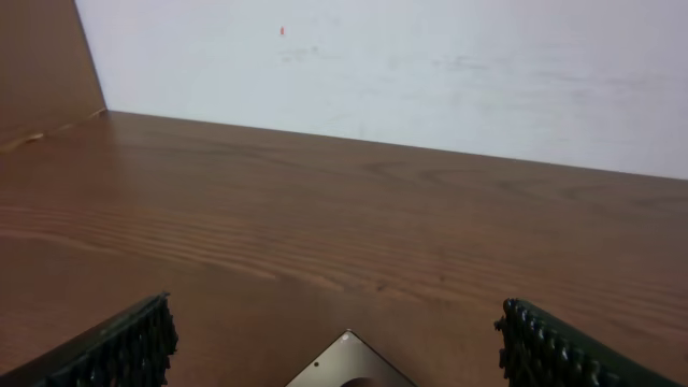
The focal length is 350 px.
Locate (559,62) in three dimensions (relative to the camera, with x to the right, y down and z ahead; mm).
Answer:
(317, -196, 517)

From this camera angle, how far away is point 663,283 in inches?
14.10

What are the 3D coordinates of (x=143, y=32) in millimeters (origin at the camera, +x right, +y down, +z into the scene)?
(-337, -268, 574)

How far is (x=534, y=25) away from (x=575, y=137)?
0.196m

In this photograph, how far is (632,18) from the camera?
47.9 centimetres

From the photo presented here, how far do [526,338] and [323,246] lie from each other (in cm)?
28.9

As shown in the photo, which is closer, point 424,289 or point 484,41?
point 424,289

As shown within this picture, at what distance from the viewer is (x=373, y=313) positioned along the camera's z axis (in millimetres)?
300

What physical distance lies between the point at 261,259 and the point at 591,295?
0.325 metres

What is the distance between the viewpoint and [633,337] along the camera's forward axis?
0.978ft

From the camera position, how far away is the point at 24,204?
393 mm

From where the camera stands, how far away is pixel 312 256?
1.168 ft

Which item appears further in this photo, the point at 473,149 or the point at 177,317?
the point at 473,149

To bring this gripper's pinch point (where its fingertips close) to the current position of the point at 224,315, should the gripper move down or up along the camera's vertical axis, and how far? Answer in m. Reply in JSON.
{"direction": "down", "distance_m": 0.066}

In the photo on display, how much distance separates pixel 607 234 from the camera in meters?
0.425

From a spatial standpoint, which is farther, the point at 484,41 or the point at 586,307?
the point at 484,41

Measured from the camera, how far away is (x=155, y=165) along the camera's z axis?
492mm

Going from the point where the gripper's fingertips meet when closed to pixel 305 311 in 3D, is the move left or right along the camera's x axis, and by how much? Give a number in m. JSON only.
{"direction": "left", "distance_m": 0.034}

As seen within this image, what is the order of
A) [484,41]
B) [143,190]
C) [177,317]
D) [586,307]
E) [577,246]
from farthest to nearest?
[484,41], [143,190], [577,246], [586,307], [177,317]

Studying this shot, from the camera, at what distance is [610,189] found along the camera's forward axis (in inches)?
20.81

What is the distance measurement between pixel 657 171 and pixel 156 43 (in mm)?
867

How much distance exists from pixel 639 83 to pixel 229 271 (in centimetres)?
62.8

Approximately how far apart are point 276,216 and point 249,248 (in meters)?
0.062

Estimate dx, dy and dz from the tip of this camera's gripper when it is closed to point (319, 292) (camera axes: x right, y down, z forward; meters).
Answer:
(-0.023, 0.055, 0.219)

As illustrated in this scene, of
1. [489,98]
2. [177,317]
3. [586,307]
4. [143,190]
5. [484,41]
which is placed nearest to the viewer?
[177,317]

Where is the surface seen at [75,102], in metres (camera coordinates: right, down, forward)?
(-0.470, -0.159, 0.599)

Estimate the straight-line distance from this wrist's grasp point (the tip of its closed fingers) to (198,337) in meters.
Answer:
0.221
